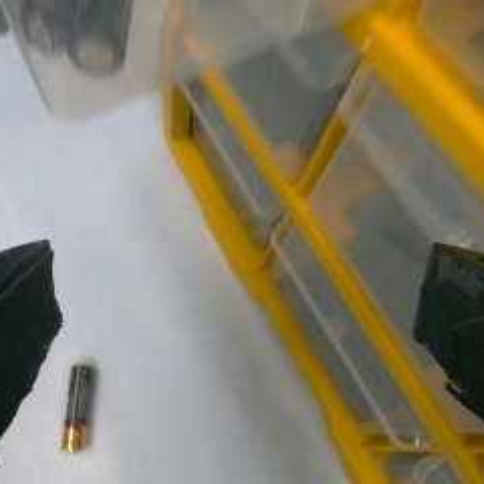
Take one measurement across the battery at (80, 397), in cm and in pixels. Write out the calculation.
True size ≈ 5.2 cm
Edge pixels: (74, 453), (85, 363)
Apparent size = √((85 - 74)² + (453 - 363)²) = 91 px
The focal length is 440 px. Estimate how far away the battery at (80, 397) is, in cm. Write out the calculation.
Depth = focal length · true size / apparent size = 440 · 5.2 / 91 = 25.1 cm
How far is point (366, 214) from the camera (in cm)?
16.9
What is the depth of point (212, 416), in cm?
27.9
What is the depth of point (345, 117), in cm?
14.1
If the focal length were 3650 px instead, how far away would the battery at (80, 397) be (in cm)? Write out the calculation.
Depth = focal length · true size / apparent size = 3650 · 5.2 / 91 = 208.6 cm
